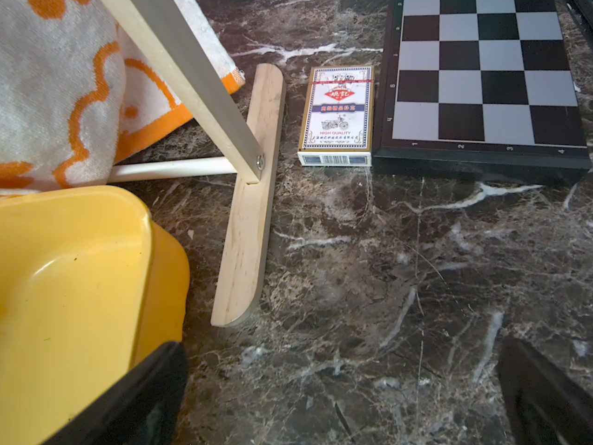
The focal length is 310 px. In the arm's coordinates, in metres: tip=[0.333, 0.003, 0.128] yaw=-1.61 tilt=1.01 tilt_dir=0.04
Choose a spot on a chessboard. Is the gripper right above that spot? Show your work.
Chessboard: pixel (476, 104)
Where the gripper would land: (363, 369)
Error right in the image ≈ 0.092 m
Error up in the image ≈ 0.160 m
Image right, in the arm's axes = (cos(yaw), sin(yaw)) = (cos(-1.61), sin(-1.61)) = (-0.039, -0.999)
Image up, in the arm's axes = (-sin(yaw), cos(yaw)) = (0.999, -0.039)
Move = error right * image right + error up * image up = 0.092 * (-0.039, -0.999) + 0.160 * (0.999, -0.039) = (0.156, -0.098) m
Target = tip + move = (0.333, 0.003) + (0.156, -0.098) = (0.489, -0.095) m
Length of the move = sqrt(0.156^2 + (-0.098)^2) = 0.184 m
Lined up (within 0.02 m)? 0.184 >= 0.02, so no
